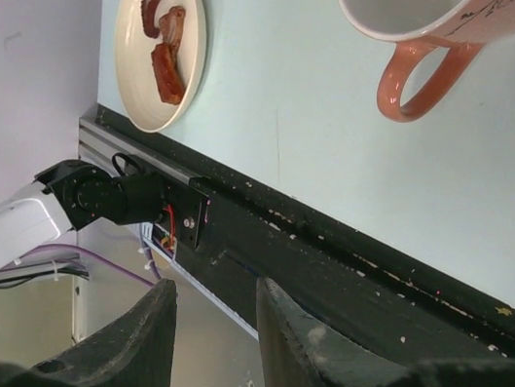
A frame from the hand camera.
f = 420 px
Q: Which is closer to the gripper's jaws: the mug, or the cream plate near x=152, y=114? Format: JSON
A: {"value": "mug"}
